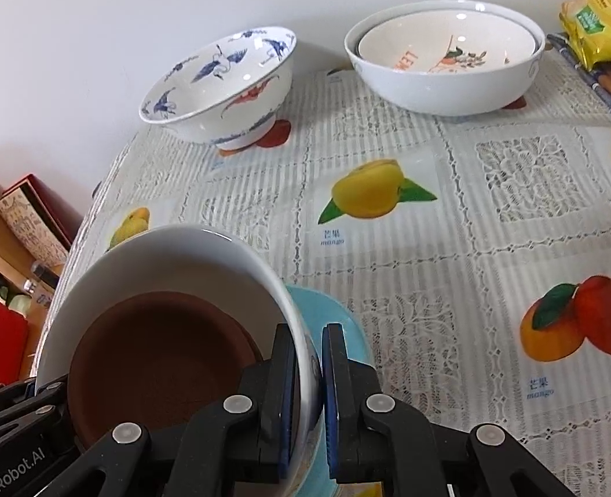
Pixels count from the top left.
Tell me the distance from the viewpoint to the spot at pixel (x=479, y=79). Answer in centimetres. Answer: Around 22 centimetres.
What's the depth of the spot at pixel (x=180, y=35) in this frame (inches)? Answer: Approximately 15 inches.
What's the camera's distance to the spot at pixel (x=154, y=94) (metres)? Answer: 0.35 metres.
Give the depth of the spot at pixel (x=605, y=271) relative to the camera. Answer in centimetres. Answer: 17 centimetres or so.
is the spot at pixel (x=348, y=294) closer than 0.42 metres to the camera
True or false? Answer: true
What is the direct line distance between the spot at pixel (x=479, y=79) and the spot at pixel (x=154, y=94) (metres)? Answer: 0.33 metres or so.
